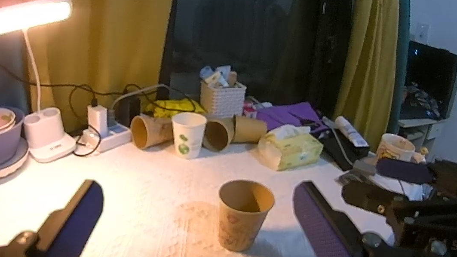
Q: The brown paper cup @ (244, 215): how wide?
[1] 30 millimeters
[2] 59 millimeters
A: [2] 59 millimeters
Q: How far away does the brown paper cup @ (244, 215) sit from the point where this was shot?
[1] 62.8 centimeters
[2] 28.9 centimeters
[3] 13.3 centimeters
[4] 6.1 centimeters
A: [2] 28.9 centimeters
